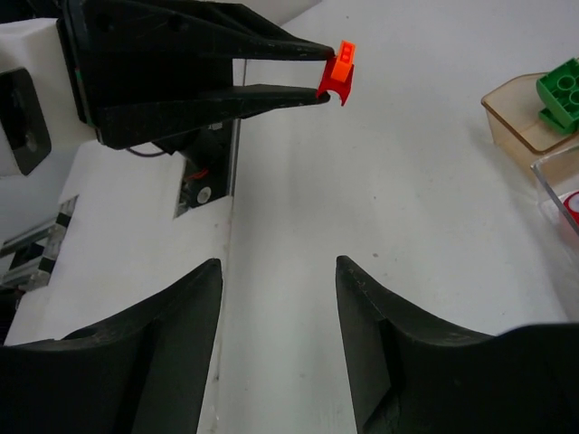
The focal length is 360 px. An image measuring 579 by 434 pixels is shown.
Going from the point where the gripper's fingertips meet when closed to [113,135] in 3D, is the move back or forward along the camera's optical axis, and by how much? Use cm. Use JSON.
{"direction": "forward", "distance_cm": 3.1}

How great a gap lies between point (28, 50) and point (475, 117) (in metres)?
0.391

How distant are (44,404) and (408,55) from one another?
1.742ft

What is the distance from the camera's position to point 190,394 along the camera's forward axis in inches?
3.99

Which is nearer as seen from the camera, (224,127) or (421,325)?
(421,325)

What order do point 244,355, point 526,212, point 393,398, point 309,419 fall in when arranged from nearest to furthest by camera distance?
point 393,398
point 526,212
point 309,419
point 244,355

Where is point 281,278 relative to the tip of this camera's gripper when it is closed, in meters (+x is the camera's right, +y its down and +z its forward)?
(-0.006, 0.052, 0.281)

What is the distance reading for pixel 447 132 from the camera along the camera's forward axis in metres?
0.394

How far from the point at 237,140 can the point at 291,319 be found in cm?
33.4

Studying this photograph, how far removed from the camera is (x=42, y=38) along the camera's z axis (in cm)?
16.2

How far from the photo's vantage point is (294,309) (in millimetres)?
401

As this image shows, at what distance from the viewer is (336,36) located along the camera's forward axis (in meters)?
0.586

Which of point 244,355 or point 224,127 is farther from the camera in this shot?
point 224,127

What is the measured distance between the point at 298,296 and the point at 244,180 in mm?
221

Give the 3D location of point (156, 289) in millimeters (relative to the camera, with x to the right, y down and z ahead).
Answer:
(-207, 108, 548)

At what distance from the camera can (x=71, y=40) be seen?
161 mm

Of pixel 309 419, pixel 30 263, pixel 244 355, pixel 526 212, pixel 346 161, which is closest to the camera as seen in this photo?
pixel 526 212

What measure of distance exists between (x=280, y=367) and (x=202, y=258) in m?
0.213

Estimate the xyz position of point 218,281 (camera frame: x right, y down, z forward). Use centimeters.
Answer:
(-2.8, 2.4, 13.9)

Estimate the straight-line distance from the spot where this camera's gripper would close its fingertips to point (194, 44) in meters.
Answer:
0.118

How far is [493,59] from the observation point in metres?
0.403

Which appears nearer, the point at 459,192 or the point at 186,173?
the point at 459,192

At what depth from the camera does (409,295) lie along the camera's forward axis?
0.339m

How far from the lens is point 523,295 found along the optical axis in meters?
0.289

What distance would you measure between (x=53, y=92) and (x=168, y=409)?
162mm

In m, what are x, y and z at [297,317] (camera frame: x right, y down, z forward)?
(0.006, 0.108, 0.394)

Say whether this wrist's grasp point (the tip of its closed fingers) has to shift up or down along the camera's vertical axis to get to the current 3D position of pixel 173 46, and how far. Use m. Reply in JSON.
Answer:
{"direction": "up", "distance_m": 0.104}
